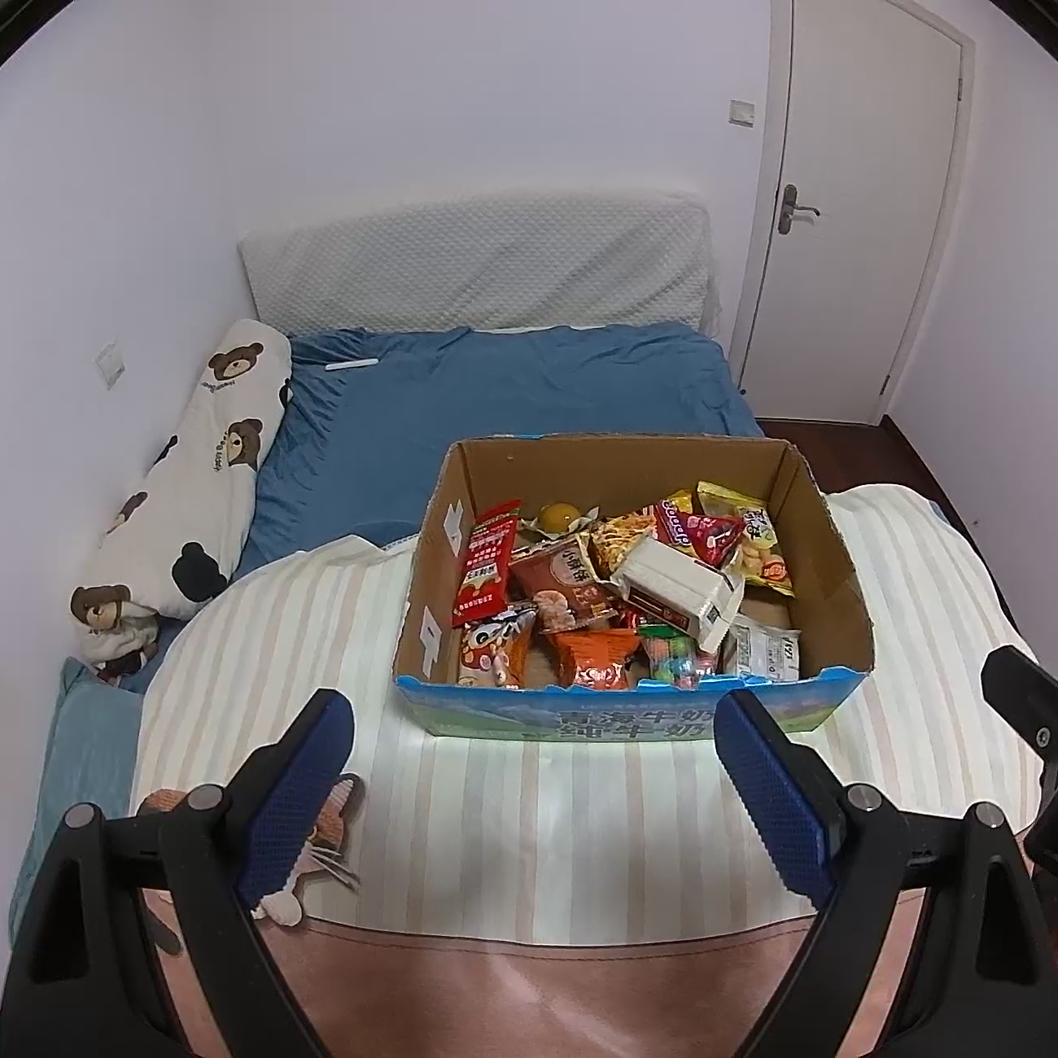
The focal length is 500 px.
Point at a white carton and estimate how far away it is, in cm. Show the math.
Pixel: (679, 587)
Opposite edges: (629, 550), (732, 622)
Size in the image = sqrt((732 - 629)**2 + (622 - 550)**2) = 126 px
Real size ~ 10.1 cm
Depth = focal length * real size / size in the image = 500 * 10.1 / 126 = 40.1 cm
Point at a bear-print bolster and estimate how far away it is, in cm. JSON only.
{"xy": [203, 481], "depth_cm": 97.5}
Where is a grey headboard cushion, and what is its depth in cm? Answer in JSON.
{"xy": [479, 261], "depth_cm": 152.2}
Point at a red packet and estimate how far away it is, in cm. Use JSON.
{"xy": [483, 566], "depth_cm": 45.4}
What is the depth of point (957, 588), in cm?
39.1
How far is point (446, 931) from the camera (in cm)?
28.0
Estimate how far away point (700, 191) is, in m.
1.38
